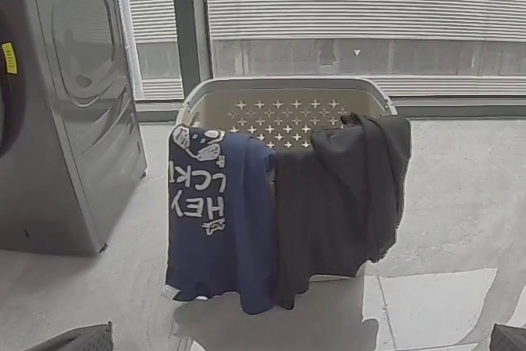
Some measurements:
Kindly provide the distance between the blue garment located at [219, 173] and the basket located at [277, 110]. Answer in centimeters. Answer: roughly 28.8 cm
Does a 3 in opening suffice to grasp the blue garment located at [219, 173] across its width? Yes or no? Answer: no
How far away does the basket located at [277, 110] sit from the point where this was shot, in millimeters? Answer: roughly 888 mm
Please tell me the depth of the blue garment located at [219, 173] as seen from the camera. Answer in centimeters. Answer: roughly 63.4 cm
